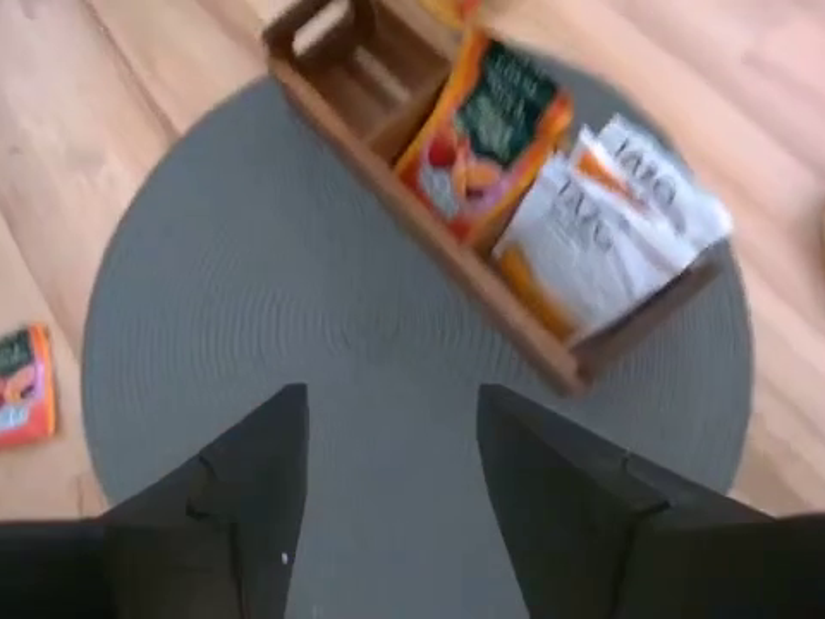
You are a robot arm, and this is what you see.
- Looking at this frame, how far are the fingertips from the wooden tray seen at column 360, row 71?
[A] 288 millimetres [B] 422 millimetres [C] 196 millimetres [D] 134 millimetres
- A
